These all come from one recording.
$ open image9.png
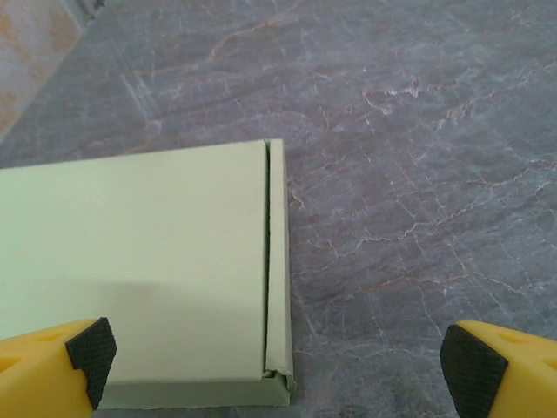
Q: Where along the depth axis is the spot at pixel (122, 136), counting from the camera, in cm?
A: Depth: 23.9 cm.
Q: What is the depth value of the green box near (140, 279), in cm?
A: 12.6 cm, roughly.
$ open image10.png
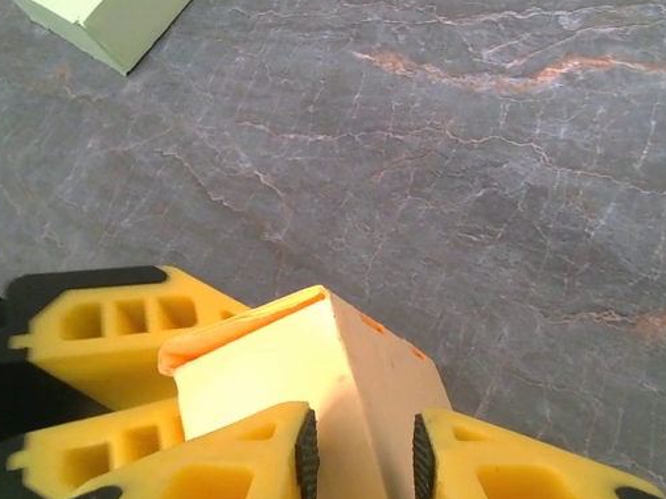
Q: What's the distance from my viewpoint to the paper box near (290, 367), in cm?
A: About 10.2 cm from the camera.
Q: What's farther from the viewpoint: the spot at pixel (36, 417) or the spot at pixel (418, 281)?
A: The spot at pixel (418, 281) is the farther one.
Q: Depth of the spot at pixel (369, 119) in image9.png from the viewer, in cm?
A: 21.4 cm.
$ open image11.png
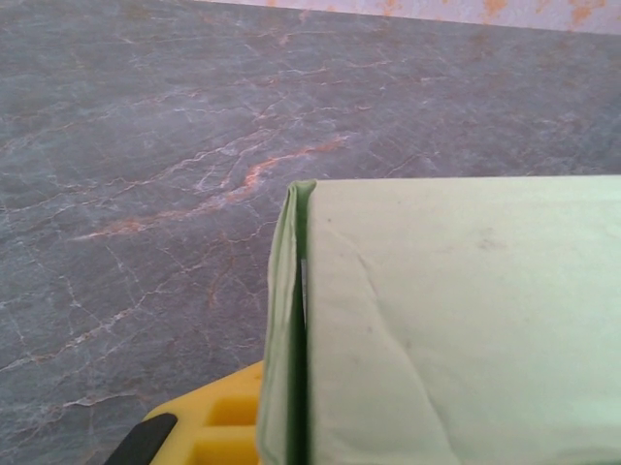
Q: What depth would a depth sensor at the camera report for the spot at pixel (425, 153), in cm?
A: 27.6 cm or so.
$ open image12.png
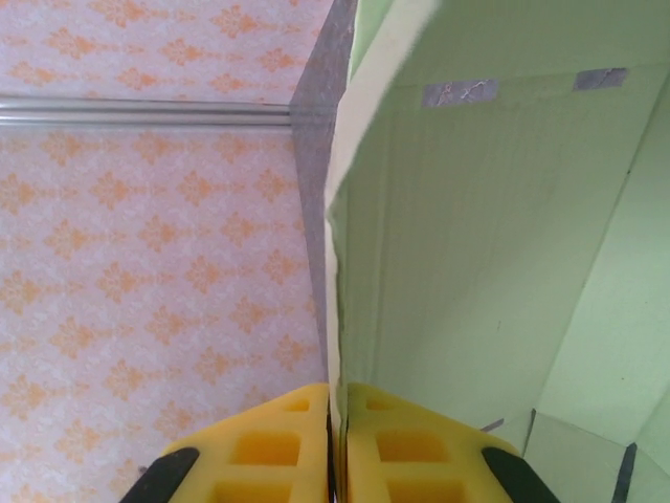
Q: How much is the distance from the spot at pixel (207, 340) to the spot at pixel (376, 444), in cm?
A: Around 62.0 cm.
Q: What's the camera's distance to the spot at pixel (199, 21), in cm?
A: Depth: 47.2 cm.
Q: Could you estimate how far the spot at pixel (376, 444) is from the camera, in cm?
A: Somewhere near 6.5 cm.
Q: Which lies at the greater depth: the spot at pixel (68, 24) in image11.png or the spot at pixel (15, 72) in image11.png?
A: Probably the spot at pixel (68, 24) in image11.png.
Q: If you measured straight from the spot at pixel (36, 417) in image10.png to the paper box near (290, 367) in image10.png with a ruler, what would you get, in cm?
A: Approximately 8.9 cm.
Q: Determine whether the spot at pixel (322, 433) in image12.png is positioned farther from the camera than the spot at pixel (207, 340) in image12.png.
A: no
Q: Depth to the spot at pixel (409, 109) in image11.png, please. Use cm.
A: The depth is 31.5 cm.
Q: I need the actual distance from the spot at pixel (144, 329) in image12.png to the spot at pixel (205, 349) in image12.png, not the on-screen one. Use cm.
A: The distance is about 9.4 cm.
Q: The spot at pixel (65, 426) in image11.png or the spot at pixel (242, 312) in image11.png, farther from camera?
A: The spot at pixel (242, 312) in image11.png, it's more distant.
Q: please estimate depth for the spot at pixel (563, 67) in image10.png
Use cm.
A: It's roughly 21.2 cm from the lens.
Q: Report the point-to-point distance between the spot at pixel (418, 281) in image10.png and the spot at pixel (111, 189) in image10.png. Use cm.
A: 18.7 cm
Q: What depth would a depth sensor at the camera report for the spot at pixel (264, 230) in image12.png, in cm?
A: Estimated at 69.1 cm.
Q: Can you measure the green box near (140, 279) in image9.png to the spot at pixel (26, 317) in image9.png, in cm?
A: About 4.3 cm.
